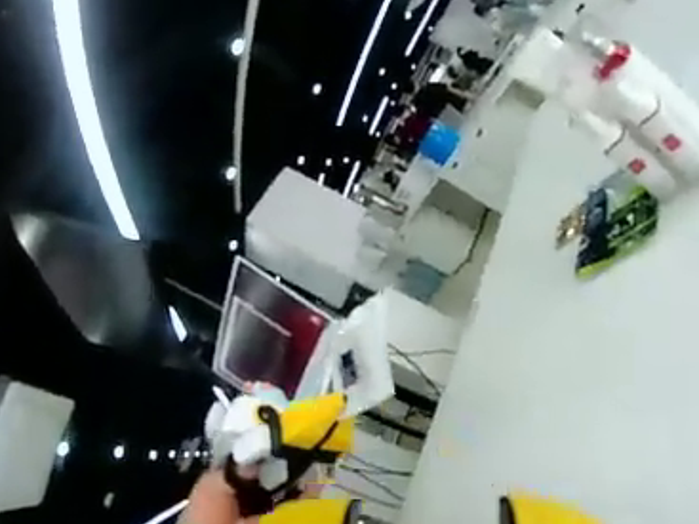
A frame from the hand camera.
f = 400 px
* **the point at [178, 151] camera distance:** 10.8 ft
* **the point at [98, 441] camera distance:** 11.1 ft
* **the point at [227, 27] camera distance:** 9.1 ft
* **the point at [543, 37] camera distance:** 0.9 ft
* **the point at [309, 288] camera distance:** 17.2 ft
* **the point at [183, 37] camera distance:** 8.0 ft
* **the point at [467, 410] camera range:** 1.5 ft
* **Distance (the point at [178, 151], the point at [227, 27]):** 3.8 ft
